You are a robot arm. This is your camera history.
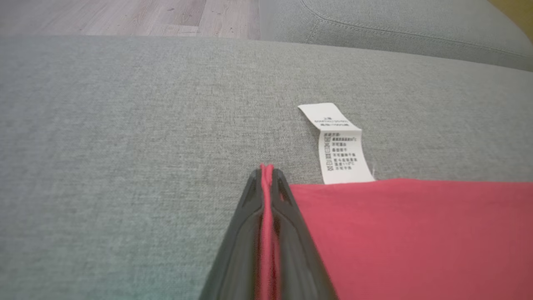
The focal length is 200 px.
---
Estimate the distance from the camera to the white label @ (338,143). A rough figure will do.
Looking through the camera, the white label @ (338,143) is about 11 cm away.
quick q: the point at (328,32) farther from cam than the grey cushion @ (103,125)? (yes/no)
yes
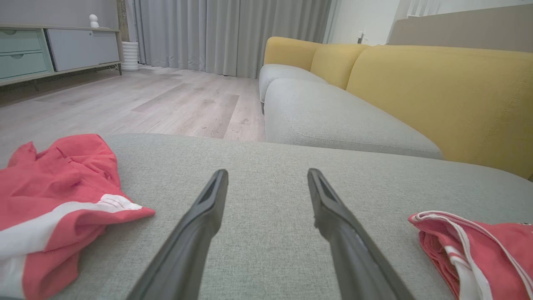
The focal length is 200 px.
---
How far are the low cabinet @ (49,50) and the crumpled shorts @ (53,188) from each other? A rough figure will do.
The distance from the low cabinet @ (49,50) to the crumpled shorts @ (53,188) is 213 cm.
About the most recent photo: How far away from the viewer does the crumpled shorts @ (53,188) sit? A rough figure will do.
Looking through the camera, the crumpled shorts @ (53,188) are about 19 cm away.
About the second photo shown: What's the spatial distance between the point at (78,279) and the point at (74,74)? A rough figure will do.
The straight-line distance between the point at (78,279) and the point at (74,74) is 298 cm.
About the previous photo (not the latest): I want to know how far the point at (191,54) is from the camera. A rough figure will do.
The point at (191,54) lies at roughly 16 cm from the camera.
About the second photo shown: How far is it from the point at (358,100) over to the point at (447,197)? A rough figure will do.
Between the point at (358,100) and the point at (447,197), the distance is 87 cm.
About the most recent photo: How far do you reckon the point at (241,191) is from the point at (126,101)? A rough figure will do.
The distance of the point at (241,191) from the point at (126,101) is about 185 cm.
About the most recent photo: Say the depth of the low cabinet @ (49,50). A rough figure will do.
Measured from the camera, the low cabinet @ (49,50) is 147 cm away.
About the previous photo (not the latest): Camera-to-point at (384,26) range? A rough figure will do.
Looking through the camera, the point at (384,26) is about 32 cm away.
